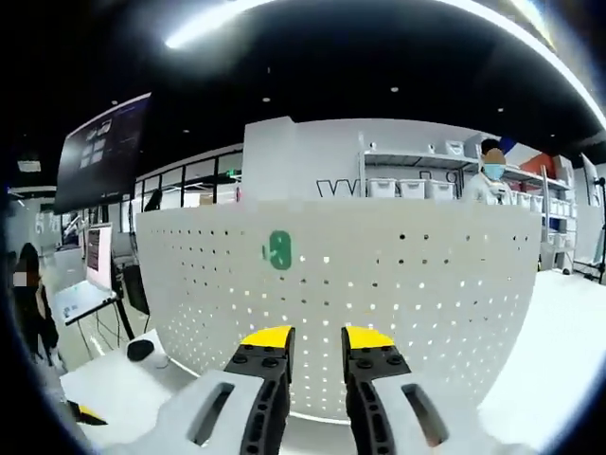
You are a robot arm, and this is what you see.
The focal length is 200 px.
Query: If I drew a straight line from the perforated plate near (399,304) to the green hook near (277,249), how long would it be?
1: 14.6 cm 2: 3.0 cm 3: 32.1 cm 4: 6.7 cm
Result: 1
Query: If you measured from the camera, would the green hook near (277,249) or point (439,179) be closer?
1: the green hook near (277,249) 2: point (439,179)
Result: 1
Query: In this picture, how far from the camera is point (347,144)?
1: 258.2 cm 2: 544.0 cm
Result: 1
Query: Does point (356,315) appear deeper in the image than point (197,373)?
1: No 2: Yes
Result: 1
Query: Could you check which is nearer to the camera, the perforated plate near (399,304) or point (383,348)?
1: the perforated plate near (399,304) 2: point (383,348)
Result: 2
